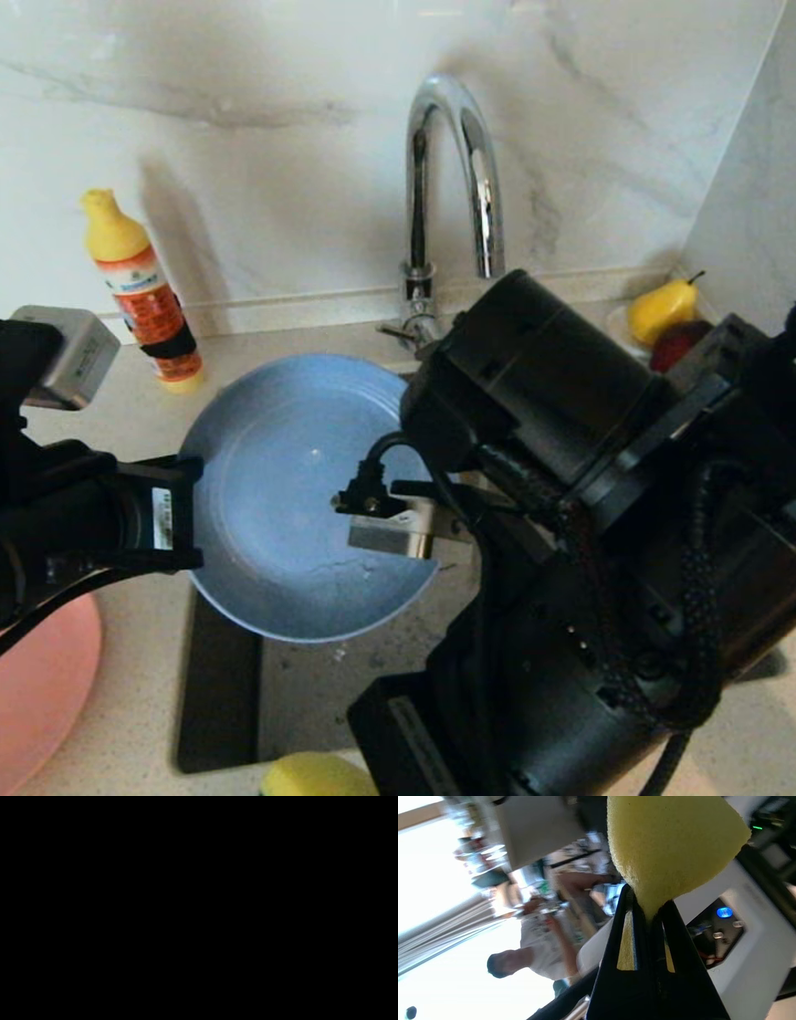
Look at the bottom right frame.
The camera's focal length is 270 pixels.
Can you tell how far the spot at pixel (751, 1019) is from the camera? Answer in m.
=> 0.23
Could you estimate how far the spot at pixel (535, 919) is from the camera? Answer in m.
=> 1.97
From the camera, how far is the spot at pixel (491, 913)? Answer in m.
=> 4.81
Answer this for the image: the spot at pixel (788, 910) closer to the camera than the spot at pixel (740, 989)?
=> No.
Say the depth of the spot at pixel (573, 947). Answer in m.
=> 2.03
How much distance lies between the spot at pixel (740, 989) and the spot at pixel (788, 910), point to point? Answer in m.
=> 0.17
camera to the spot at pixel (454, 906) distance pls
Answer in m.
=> 4.56
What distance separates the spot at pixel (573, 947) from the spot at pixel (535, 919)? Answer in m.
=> 0.34
